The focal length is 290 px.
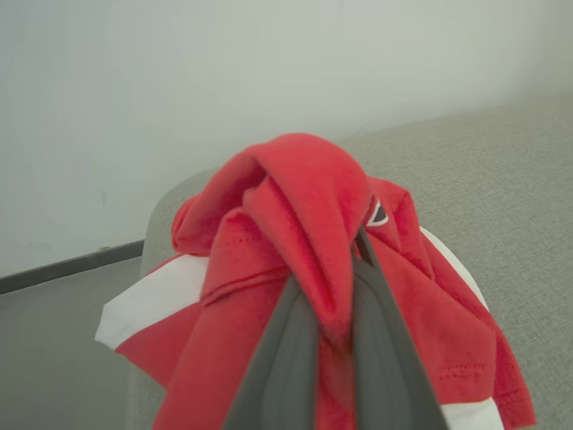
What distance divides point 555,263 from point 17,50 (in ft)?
2.48

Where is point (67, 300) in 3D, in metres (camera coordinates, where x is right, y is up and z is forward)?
(-0.513, -0.200, 0.738)

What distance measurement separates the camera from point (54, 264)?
773mm

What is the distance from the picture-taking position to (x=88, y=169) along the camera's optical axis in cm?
63.7

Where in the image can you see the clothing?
(298, 197)

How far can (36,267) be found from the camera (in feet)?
2.51

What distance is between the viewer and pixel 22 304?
744mm

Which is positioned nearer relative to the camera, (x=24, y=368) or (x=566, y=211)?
(x=566, y=211)

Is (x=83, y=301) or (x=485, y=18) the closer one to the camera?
(x=485, y=18)

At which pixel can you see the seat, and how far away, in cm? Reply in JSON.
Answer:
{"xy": [565, 209], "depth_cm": 26.9}

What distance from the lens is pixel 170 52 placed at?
530 millimetres

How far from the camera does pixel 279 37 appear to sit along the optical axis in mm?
553

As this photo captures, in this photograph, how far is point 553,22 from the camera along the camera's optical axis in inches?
25.18

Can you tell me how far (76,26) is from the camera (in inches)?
18.60

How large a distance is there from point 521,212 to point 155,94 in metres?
0.61

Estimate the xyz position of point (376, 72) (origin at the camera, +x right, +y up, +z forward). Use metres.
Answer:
(0.203, 0.323, 0.647)

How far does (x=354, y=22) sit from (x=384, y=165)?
0.38 meters

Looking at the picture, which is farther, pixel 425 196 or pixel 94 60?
pixel 94 60

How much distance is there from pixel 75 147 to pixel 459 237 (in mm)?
677
